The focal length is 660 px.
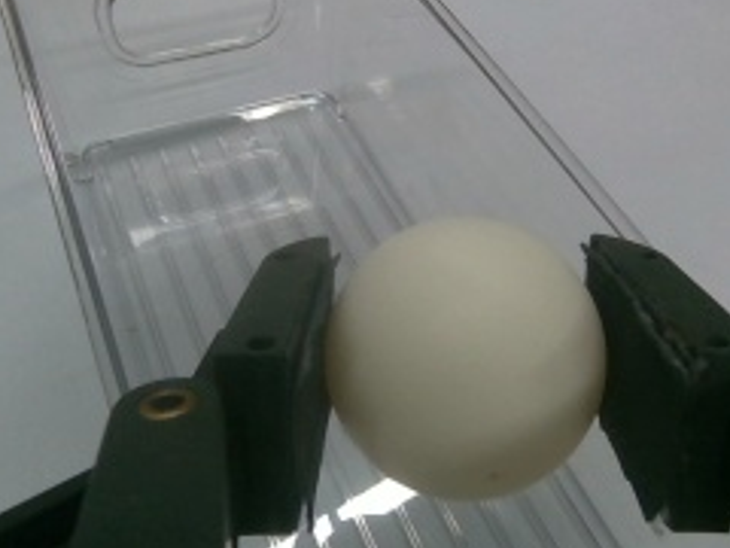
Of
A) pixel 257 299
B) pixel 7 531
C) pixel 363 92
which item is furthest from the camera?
pixel 363 92

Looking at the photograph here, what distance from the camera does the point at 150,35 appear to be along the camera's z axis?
264 mm

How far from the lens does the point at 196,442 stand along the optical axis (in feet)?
0.21

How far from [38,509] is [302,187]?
0.17 meters

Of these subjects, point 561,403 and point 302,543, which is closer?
point 561,403

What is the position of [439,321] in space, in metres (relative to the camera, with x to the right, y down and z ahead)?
(0.008, 0.005, 0.072)

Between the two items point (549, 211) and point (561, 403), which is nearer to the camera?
point (561, 403)

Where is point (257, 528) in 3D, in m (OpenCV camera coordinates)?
(-0.012, 0.029, 0.078)

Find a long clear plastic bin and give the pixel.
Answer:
(208, 144)

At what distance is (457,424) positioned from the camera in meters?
0.07

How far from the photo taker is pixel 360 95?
254 mm

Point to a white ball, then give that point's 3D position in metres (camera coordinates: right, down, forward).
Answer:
(460, 351), at (0.011, 0.008, 0.073)

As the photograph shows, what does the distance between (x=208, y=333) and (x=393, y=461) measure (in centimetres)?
12.1

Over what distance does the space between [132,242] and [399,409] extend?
0.15 metres

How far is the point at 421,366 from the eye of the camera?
74mm

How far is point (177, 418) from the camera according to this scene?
6.8 centimetres

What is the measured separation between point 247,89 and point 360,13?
0.07 metres

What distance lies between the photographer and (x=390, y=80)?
0.857ft

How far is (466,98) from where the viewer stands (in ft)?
0.85
